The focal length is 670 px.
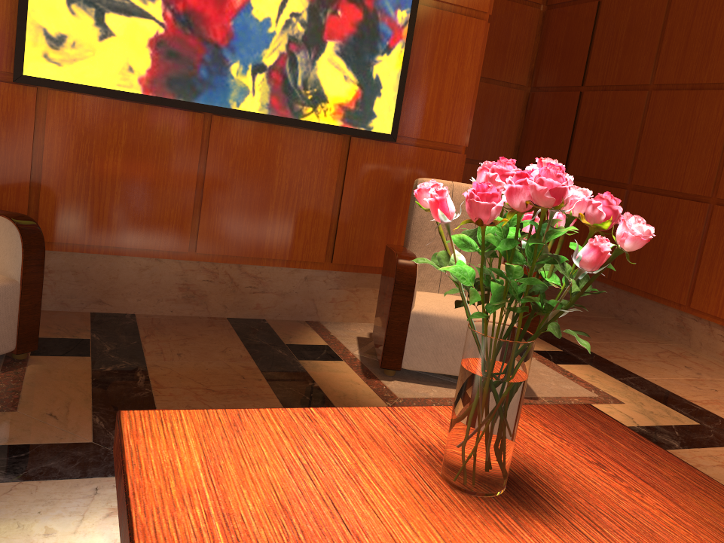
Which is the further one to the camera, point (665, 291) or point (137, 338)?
point (665, 291)

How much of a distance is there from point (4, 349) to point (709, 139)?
4.63m

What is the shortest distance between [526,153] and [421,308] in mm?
3965

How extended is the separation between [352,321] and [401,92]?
1.41 m

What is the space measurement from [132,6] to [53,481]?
226 cm

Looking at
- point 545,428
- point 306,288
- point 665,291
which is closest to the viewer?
point 545,428

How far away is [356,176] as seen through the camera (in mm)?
3884

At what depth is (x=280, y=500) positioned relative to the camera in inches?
42.3

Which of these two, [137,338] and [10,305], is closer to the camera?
[10,305]

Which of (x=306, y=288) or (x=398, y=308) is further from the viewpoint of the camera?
(x=306, y=288)

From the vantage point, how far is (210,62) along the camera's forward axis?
11.0ft

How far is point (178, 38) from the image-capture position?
10.8 ft

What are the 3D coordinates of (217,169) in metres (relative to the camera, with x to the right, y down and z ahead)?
(-0.78, -0.55, 3.57)

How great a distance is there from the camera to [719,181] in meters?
4.72

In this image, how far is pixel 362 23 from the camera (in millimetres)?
3616

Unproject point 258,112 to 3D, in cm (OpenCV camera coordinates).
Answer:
(-55, -85, 352)

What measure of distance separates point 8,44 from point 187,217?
46.1 inches

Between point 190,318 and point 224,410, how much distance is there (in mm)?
2434

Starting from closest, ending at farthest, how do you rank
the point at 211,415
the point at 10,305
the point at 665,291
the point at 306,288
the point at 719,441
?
1. the point at 211,415
2. the point at 10,305
3. the point at 719,441
4. the point at 306,288
5. the point at 665,291

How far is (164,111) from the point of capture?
11.2 ft

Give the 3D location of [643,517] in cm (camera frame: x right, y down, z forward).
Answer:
(50, 44, 121)

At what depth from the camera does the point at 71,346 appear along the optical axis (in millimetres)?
3026

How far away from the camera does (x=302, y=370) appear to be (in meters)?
3.18
